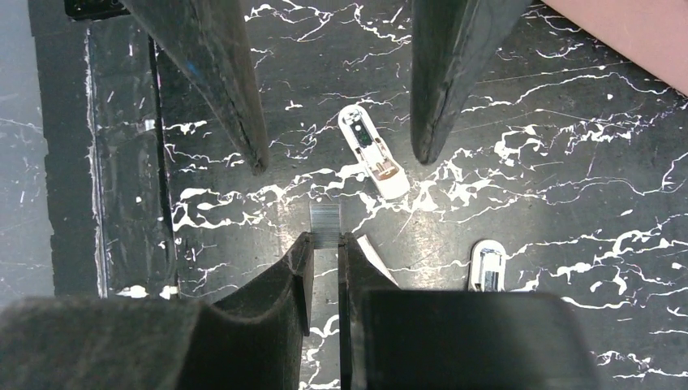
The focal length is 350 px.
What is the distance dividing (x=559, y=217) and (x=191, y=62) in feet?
1.058

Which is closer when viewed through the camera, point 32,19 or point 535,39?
point 535,39

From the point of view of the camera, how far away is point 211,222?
335 mm

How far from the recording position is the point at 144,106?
34.7cm

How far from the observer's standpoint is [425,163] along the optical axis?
0.125 m

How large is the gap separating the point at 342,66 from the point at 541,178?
20.6 cm

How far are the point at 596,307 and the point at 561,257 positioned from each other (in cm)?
5.2

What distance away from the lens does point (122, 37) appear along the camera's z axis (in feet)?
1.152

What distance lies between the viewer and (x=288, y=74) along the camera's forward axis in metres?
0.333

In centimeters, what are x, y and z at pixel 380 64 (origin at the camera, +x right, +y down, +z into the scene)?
(3.4, -12.4, 32.6)

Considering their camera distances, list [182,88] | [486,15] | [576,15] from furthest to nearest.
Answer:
[182,88], [576,15], [486,15]

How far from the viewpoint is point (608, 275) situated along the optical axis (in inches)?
11.90

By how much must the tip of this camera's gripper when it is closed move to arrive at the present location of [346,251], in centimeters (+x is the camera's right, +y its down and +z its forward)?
(0.9, 0.0, -3.2)

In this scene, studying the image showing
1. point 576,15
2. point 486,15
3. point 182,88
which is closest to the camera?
point 486,15

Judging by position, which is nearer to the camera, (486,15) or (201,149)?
(486,15)

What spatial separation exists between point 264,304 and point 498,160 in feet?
0.954

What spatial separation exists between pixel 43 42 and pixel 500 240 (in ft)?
1.609

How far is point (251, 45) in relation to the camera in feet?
1.107

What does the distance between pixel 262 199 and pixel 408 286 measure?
157 millimetres

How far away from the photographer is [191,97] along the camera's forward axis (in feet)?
1.119

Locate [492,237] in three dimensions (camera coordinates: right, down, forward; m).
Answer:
(0.131, 0.035, 0.312)

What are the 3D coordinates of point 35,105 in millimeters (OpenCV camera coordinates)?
(-316, -95, 355)

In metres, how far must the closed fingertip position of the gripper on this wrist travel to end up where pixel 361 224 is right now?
0.175

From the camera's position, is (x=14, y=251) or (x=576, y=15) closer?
(x=576, y=15)

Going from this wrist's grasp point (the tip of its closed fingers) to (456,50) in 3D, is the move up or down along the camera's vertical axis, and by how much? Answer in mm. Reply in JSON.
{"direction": "up", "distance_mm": 53}

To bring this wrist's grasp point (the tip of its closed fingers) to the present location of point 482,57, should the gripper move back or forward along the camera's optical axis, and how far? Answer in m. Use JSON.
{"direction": "back", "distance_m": 0.062}

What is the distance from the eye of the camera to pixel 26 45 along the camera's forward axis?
359 mm
